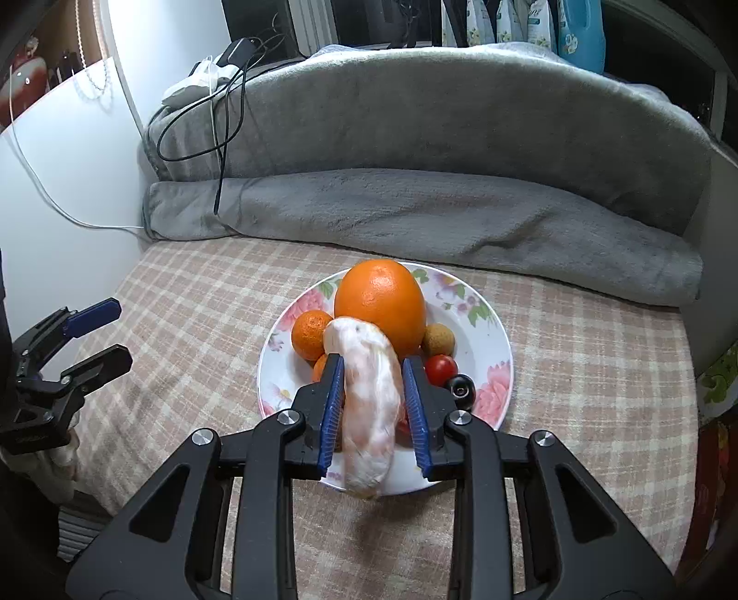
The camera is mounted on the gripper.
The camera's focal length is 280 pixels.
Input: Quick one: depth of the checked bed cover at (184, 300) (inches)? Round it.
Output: 12 in
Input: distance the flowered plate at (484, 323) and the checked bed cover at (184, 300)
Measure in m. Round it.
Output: 0.34 m
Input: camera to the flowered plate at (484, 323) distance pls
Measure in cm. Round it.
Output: 20 cm
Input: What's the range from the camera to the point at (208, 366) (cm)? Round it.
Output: 24 cm
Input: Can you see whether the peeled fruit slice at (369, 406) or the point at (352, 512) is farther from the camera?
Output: The point at (352, 512)
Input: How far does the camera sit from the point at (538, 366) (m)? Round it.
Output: 0.19 m
